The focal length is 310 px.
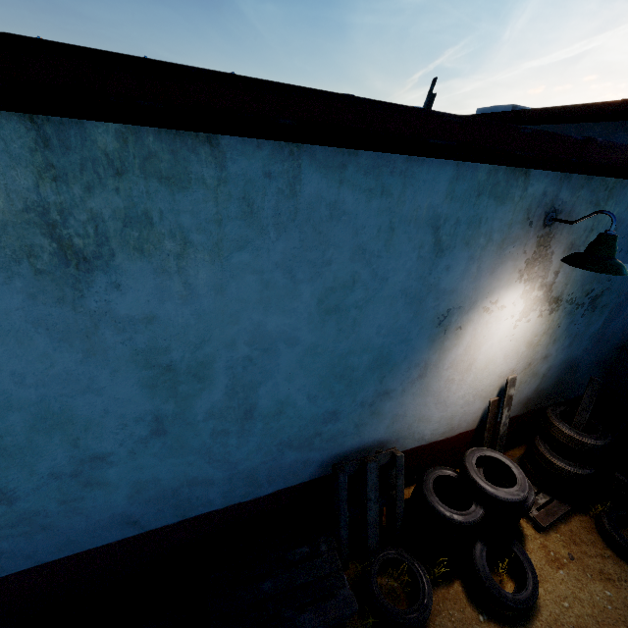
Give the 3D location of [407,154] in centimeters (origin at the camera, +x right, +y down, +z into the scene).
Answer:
(62, -105, 207)

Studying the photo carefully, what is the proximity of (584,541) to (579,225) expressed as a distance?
3820 millimetres

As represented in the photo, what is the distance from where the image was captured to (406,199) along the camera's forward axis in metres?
2.29

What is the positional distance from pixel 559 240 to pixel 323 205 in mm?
2643

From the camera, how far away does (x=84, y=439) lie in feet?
7.14

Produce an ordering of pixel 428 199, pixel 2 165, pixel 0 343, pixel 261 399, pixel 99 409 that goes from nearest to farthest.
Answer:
pixel 2 165, pixel 0 343, pixel 99 409, pixel 428 199, pixel 261 399

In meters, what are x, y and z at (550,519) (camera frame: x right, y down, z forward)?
(2.96, 2.57, 3.93)

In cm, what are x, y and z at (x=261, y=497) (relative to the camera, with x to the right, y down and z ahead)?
(-54, 188, 320)

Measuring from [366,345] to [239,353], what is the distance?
1.12m

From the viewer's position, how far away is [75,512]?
242 centimetres

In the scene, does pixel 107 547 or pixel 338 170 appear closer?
pixel 338 170

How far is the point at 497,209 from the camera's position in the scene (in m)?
2.66

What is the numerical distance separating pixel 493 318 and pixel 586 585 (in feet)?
10.2

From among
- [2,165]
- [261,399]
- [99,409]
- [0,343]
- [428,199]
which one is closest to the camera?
[2,165]

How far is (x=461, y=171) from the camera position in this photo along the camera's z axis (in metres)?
2.36

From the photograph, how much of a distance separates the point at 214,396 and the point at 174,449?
0.57 metres

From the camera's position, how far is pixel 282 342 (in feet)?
8.00

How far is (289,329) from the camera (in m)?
2.41

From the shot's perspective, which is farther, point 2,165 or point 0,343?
point 0,343

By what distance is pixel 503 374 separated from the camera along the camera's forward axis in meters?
3.91

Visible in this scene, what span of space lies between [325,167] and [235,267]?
85cm

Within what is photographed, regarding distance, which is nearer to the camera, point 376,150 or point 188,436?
point 376,150

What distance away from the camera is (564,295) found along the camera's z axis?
143 inches
